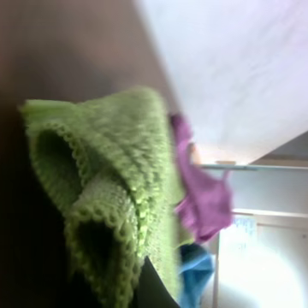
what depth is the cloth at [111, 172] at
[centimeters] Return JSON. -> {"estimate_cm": 8.7}
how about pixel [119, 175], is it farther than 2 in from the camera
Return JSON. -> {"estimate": true}
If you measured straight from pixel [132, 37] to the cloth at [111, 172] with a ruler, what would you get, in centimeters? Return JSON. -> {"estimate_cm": 23.6}
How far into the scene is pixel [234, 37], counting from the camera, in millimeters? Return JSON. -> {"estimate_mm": 362}
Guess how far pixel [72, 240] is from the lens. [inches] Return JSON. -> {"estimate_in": 2.5}
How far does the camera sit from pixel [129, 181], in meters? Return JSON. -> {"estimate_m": 0.082}
